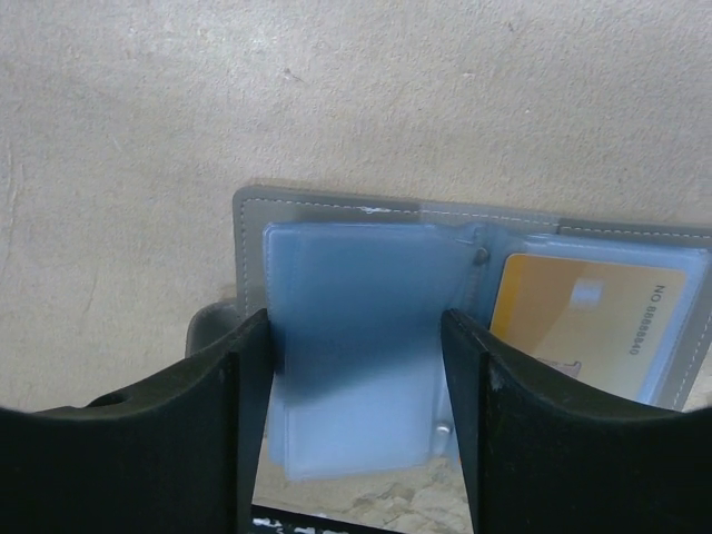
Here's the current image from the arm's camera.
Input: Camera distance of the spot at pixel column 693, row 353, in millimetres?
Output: The estimated depth of the spot at pixel column 693, row 353 from the camera is 150 millimetres.
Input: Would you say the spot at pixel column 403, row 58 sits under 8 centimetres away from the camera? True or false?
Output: false
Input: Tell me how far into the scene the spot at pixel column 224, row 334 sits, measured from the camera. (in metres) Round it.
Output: The depth of the spot at pixel column 224, row 334 is 0.16 metres.
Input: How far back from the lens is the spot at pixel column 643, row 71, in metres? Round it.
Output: The distance between the lens and the spot at pixel column 643, row 71 is 0.12 metres.
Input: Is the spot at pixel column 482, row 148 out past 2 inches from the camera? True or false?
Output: true
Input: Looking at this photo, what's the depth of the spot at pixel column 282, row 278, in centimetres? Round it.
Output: The spot at pixel column 282, row 278 sits 13 centimetres from the camera.
